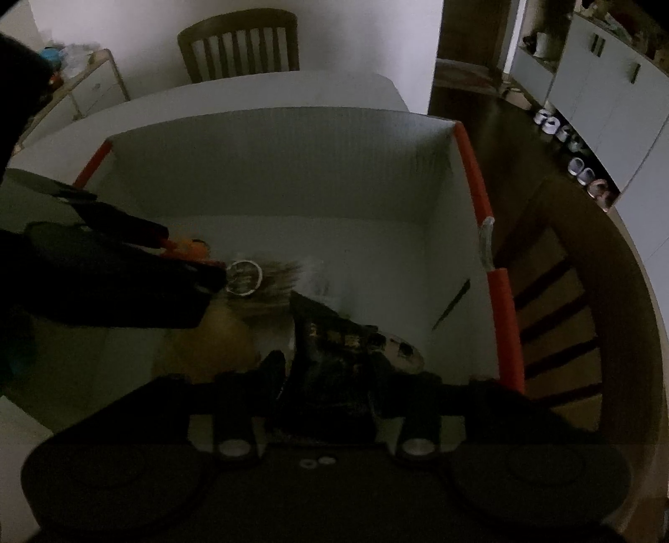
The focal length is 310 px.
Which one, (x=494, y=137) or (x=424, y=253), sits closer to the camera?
(x=424, y=253)

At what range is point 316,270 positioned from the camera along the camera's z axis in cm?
22.2

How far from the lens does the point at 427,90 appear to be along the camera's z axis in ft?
3.416

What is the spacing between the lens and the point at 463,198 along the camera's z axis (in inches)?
6.22

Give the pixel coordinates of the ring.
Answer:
(243, 278)

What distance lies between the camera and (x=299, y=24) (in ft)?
2.630

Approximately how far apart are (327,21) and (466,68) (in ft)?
6.457

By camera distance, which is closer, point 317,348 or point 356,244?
point 317,348

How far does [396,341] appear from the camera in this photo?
0.188 m

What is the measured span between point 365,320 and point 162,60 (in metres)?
1.310

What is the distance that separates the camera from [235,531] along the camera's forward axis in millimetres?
34

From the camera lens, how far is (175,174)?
23.3 centimetres

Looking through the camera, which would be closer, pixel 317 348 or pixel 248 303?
pixel 317 348

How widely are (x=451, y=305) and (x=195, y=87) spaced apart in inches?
21.68

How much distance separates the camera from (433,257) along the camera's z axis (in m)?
0.230

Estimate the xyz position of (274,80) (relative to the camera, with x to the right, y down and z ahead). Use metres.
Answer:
(-0.089, -0.335, 0.424)

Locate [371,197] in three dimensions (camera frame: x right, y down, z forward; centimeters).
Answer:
(3.4, -7.1, 24.2)

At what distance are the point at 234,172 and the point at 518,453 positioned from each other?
25.0cm
